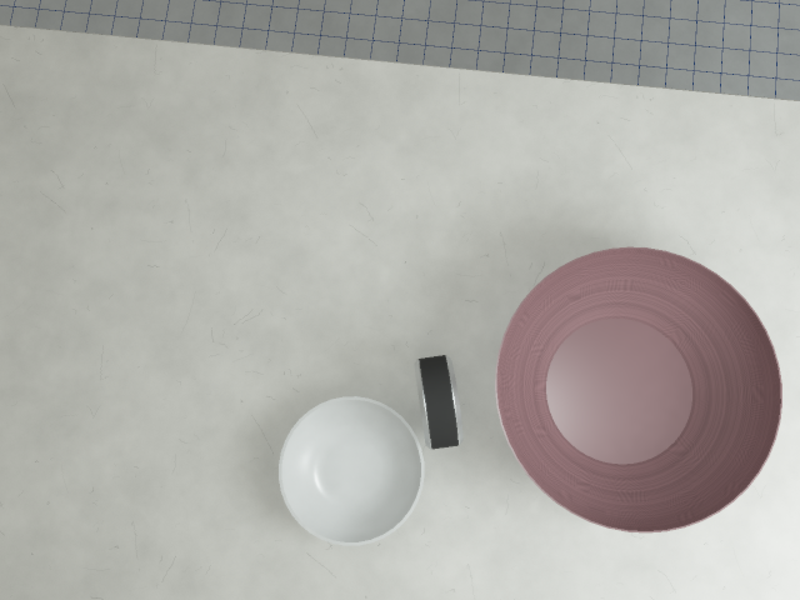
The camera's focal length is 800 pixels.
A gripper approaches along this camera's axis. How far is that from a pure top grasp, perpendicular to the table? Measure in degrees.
~10 degrees
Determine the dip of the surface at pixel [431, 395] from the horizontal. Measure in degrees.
~7 degrees
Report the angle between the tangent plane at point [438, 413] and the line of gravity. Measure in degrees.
~75 degrees
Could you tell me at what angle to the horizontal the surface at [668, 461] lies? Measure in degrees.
~39 degrees
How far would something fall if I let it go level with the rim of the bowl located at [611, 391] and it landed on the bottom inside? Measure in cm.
~7.0 cm
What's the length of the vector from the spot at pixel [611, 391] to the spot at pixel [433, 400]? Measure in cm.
~19.2 cm
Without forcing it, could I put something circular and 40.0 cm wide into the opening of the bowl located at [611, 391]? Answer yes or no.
no
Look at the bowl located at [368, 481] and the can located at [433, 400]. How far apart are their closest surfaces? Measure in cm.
~0.5 cm
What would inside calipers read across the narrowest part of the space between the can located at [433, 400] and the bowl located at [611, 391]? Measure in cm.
~3.3 cm
